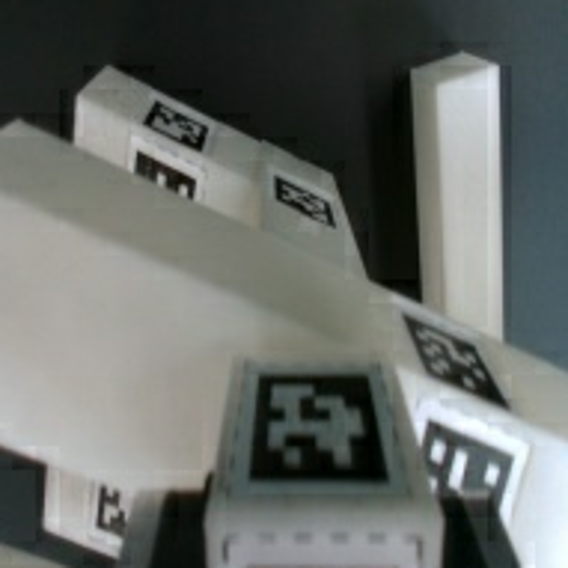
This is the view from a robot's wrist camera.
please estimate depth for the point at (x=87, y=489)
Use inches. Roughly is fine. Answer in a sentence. The distance from the camera to the point at (x=87, y=489) is 7 inches.
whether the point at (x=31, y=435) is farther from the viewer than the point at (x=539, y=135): no
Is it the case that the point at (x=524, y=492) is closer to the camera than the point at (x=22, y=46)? yes
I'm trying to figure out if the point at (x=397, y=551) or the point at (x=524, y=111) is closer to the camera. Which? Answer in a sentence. Looking at the point at (x=397, y=551) and the point at (x=524, y=111), the camera sits closer to the point at (x=397, y=551).
